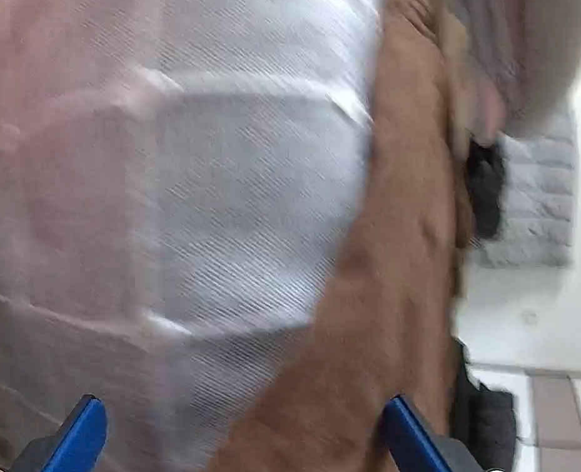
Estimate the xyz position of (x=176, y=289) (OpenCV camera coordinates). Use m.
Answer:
(-0.032, 0.014, 0.103)

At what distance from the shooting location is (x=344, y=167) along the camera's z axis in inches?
4.85

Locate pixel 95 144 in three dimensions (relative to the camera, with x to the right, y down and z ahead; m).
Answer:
(-0.058, -0.030, 0.105)

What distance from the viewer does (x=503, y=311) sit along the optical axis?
204.2 cm

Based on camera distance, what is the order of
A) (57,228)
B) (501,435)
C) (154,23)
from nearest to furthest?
1. (154,23)
2. (57,228)
3. (501,435)

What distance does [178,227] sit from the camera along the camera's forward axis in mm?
101

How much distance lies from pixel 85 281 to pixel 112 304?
0.01m

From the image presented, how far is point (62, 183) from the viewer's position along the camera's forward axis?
0.371ft

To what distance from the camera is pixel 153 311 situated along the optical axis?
105 mm

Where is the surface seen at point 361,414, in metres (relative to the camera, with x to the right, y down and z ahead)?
(0.023, 0.052, 0.105)

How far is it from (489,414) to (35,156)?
2.862 ft

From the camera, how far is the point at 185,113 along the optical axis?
0.323 ft

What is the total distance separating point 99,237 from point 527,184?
7.090ft

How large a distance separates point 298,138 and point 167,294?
58mm

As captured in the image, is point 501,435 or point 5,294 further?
point 501,435

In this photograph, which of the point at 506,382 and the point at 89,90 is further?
the point at 506,382

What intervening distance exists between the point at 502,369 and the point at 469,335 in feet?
1.06

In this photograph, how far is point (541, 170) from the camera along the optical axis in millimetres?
1743

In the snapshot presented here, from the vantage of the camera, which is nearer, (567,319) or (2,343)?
(2,343)

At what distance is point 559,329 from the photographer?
6.146 ft

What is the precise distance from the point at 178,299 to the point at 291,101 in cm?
6.5

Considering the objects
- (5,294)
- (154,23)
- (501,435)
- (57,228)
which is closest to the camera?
(154,23)

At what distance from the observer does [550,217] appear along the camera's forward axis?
1766 millimetres
